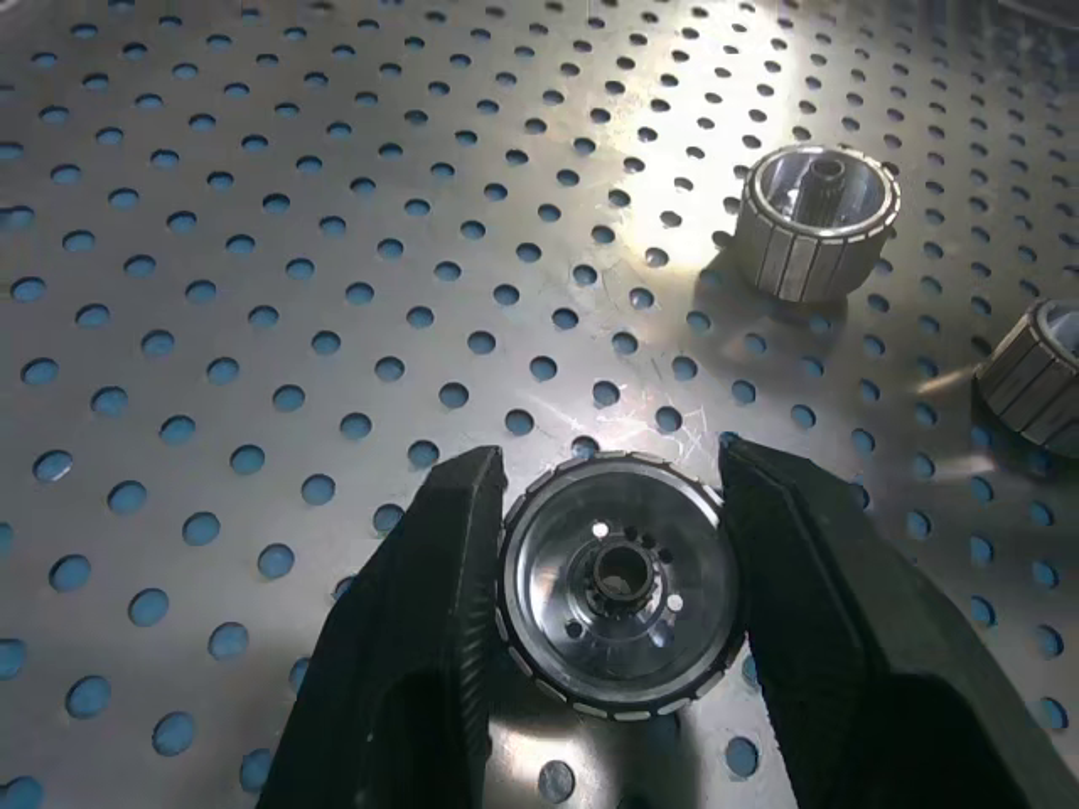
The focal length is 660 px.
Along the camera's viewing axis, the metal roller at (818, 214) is 6 inches out.
